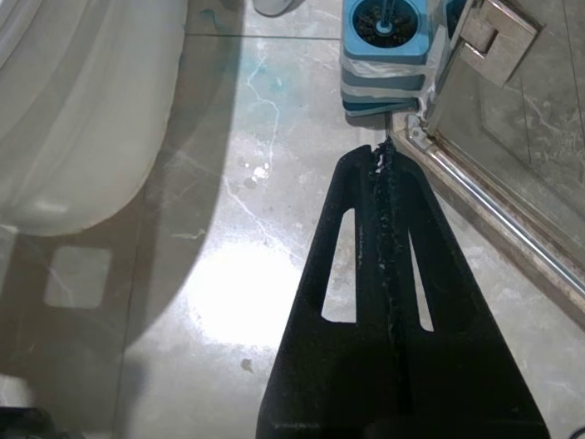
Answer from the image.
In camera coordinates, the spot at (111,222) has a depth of 730mm.
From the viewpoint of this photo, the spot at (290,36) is 812mm away.
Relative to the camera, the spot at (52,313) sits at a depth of 699mm.
